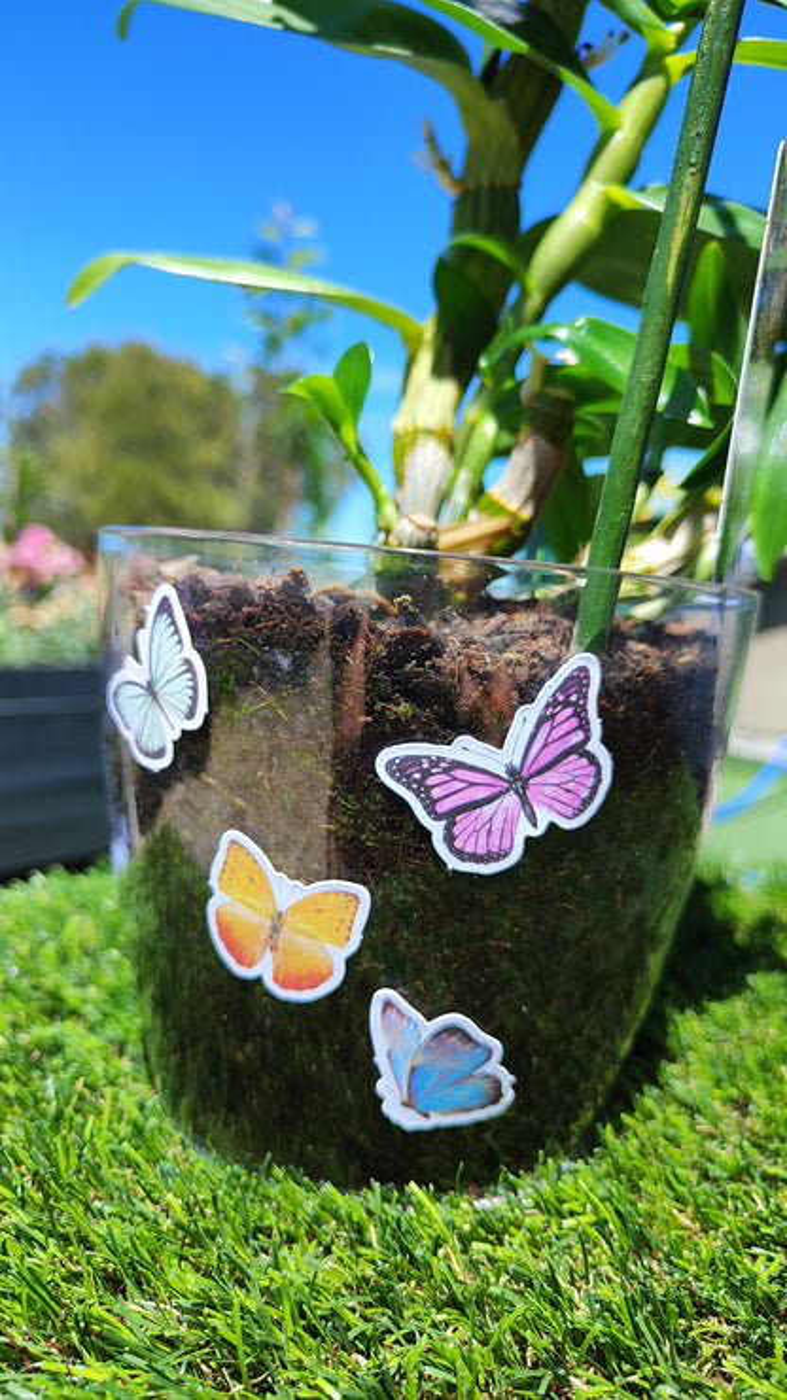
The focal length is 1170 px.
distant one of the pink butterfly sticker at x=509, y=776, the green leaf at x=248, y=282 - The green leaf.
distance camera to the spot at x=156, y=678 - 0.25 m.
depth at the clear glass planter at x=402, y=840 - 0.23 m.
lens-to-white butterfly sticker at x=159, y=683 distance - 0.25 m.
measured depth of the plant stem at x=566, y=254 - 0.26 m.
